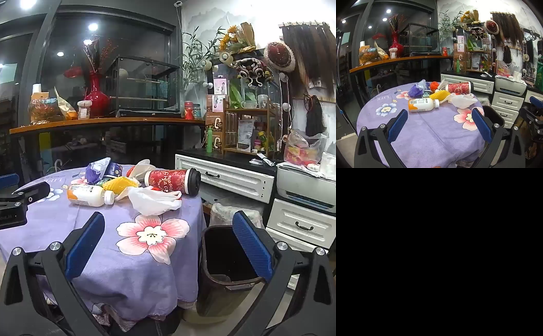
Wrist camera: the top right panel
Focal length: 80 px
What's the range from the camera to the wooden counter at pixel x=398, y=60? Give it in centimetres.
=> around 70.2 cm
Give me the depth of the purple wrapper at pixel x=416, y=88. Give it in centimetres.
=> around 41.3 cm
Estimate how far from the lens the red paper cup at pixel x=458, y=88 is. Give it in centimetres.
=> around 48.2 cm
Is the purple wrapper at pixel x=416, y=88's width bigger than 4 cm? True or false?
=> true
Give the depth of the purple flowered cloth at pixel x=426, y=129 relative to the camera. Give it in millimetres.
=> around 250 mm
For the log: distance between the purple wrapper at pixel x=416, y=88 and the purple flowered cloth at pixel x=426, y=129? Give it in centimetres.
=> around 22.9 cm
